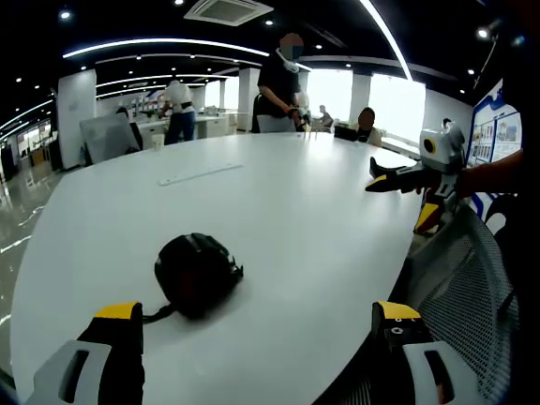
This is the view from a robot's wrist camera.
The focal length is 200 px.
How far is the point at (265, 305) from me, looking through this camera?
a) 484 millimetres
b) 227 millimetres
b)
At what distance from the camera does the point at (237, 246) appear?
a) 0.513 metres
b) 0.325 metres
b)
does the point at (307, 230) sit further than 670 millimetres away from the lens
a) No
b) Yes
a)
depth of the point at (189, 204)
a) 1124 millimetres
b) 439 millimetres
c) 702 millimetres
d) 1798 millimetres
b)
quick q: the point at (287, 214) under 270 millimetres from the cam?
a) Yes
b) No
b)
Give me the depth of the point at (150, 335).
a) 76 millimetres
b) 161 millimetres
b)
